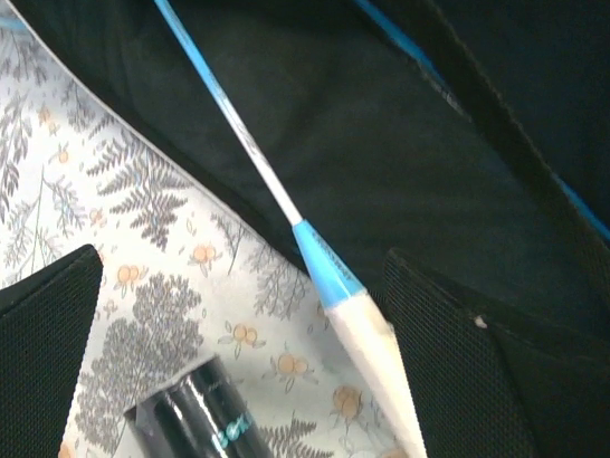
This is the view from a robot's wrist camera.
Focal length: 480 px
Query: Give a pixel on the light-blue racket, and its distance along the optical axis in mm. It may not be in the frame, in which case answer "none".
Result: <215, 89>, 349mm
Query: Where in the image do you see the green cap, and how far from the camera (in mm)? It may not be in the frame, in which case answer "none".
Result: none
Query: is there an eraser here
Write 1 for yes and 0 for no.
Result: 0
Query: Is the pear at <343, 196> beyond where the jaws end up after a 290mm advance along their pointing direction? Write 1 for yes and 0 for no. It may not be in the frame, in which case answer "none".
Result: none
